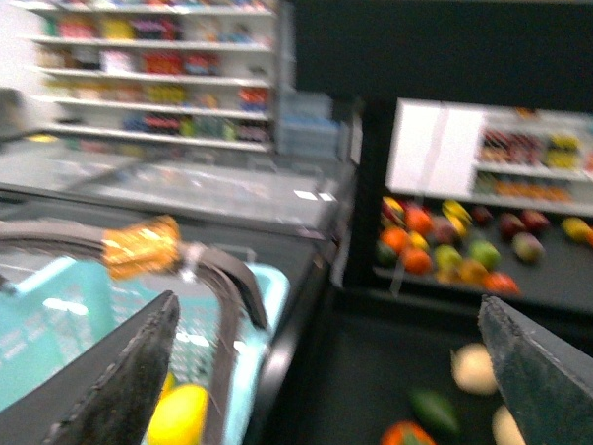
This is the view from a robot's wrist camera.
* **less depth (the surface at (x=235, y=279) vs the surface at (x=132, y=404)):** The surface at (x=132, y=404)
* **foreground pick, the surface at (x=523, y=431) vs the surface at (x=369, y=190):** The surface at (x=523, y=431)
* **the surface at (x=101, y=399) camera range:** 3 in
